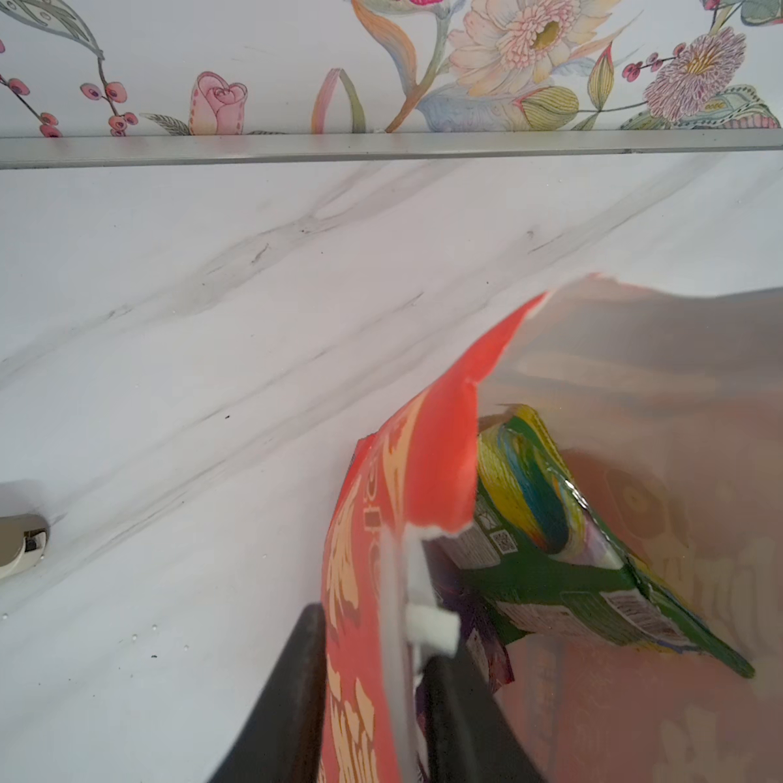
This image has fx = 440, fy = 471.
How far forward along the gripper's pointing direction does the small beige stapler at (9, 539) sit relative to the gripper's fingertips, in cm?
13.0

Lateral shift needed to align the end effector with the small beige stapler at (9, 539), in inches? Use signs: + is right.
-8.5

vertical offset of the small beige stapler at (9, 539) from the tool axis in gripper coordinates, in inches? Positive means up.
-4.2

